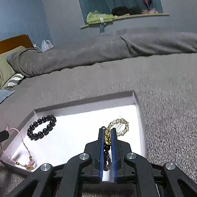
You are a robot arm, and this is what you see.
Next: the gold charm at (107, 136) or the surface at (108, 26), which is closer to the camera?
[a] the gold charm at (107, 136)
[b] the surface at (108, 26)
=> [a] the gold charm at (107, 136)
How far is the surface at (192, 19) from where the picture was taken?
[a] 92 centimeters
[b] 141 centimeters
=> [b] 141 centimeters
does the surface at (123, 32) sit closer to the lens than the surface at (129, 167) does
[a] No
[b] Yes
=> [a] No
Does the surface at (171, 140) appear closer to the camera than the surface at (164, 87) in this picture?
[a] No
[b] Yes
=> [b] Yes
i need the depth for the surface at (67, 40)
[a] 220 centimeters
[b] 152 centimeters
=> [a] 220 centimeters
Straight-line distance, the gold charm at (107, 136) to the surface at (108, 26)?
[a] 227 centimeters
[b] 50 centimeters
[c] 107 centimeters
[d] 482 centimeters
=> [a] 227 centimeters
